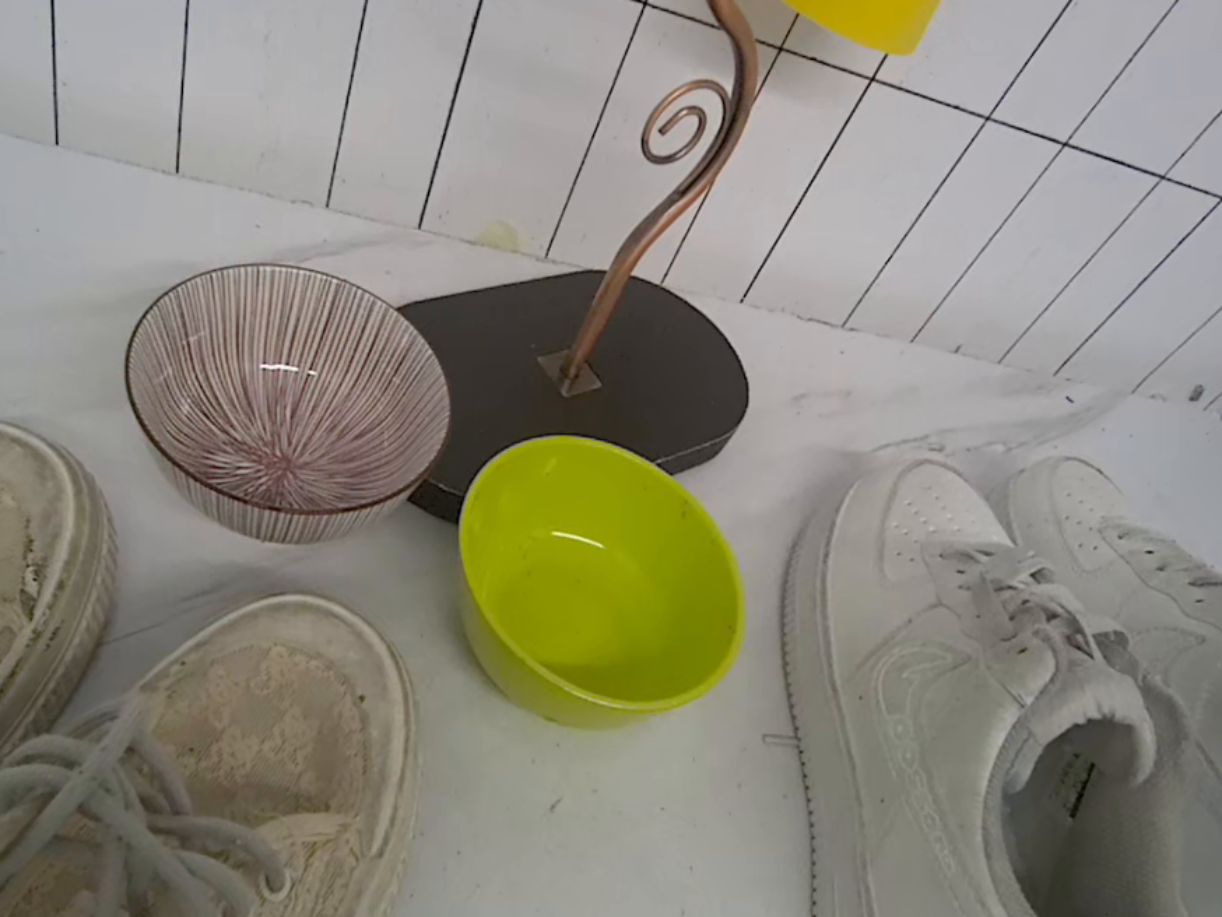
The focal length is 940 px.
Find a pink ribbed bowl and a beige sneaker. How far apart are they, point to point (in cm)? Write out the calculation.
Pink ribbed bowl: pixel (283, 378), depth ≈ 37.2 cm
Beige sneaker: pixel (69, 902), depth ≈ 22.5 cm
Difference across the image ≈ 13.4 cm
Depth difference = 37.2 − 22.5 = 14.7 cm
Distance = √(difference across the image² + depth difference²) = √(13.4² + 14.7²) = 19.9 cm
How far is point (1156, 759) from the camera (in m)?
0.312
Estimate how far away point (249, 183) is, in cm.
49.2
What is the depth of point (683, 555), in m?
0.381
